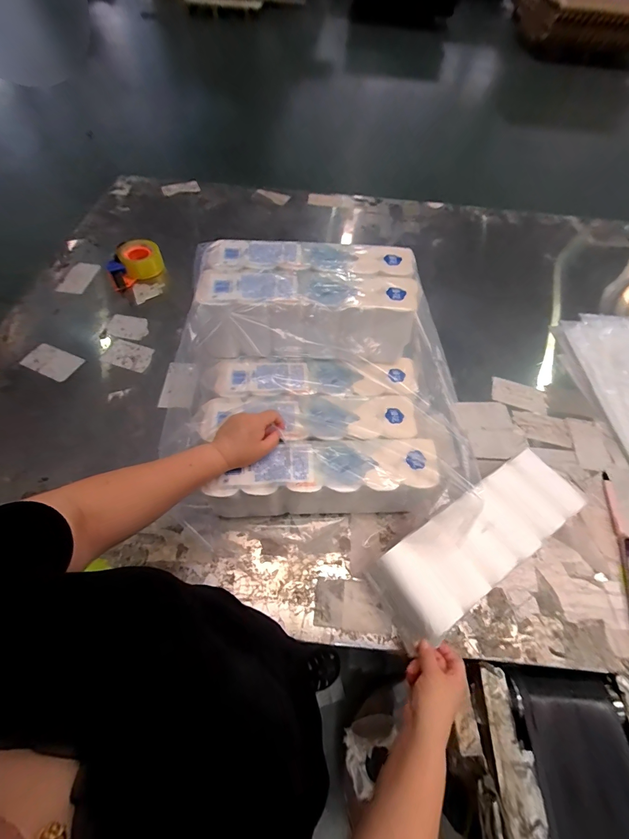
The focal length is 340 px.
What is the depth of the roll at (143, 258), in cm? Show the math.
Endpoints: (131, 240), (150, 281)
True span ≈ 12.9 cm
Span in pixels = √((150 - 131)² + (281 - 240)²) = 45 px
Distance = focal length · true span / span in pixels = 340 · 12.9 / 45 = 97.5 cm
